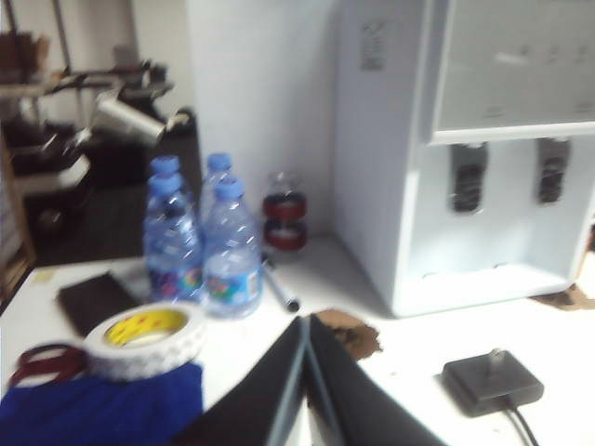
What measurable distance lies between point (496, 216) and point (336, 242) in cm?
24.5

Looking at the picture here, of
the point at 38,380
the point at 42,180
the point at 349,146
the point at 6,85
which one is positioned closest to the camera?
the point at 38,380

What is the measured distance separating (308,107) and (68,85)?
3.034 metres

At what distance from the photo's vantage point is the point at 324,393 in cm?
7.6

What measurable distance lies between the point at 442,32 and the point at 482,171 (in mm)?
152

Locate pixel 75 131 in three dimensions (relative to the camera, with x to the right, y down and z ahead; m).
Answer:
(-1.913, -0.775, 3.534)

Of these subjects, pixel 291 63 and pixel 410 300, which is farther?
pixel 291 63

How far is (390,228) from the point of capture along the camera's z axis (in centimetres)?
47.4

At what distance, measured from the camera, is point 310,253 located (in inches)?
25.62

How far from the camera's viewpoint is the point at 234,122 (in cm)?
60.3

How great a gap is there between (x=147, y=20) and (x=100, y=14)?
1.410 feet

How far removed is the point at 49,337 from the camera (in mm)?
479

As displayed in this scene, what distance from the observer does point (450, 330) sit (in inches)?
18.92

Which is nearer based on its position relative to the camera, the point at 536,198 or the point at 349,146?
the point at 536,198

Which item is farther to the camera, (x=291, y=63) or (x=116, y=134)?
(x=116, y=134)

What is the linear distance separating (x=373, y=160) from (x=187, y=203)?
226mm

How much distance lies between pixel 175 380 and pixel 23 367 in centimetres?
16.7

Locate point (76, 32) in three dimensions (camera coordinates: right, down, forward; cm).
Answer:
(-223.8, -187.4, 414.1)

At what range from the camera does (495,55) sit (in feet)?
1.227

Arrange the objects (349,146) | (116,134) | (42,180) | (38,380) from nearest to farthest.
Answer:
(38,380), (349,146), (42,180), (116,134)

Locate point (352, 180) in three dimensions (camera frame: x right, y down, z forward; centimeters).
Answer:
(6.5, -6.0, 58.1)

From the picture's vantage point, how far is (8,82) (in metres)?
2.800

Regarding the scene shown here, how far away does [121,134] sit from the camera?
11.590 ft
